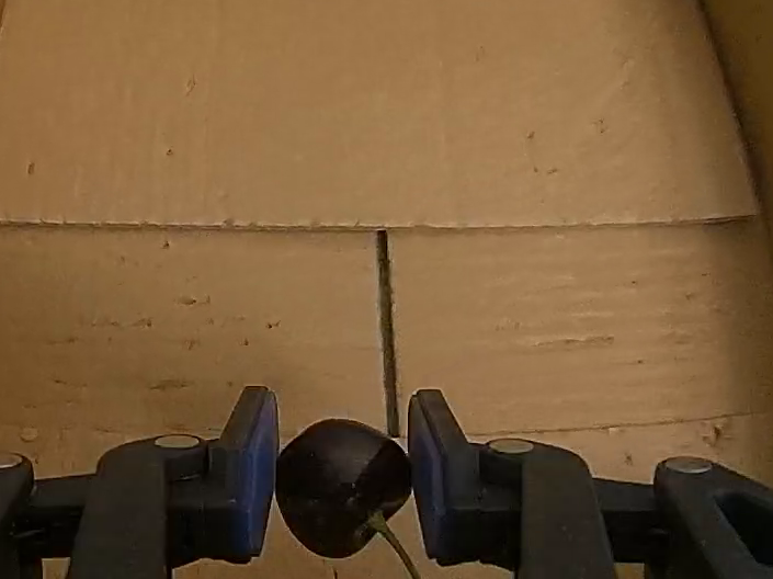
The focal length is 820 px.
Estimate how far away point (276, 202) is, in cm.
24.6
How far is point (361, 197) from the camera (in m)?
0.249
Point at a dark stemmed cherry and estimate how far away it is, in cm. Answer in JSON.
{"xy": [341, 488], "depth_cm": 13.1}
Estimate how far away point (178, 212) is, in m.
0.243
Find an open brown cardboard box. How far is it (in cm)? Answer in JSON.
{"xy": [368, 93], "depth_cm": 26.3}
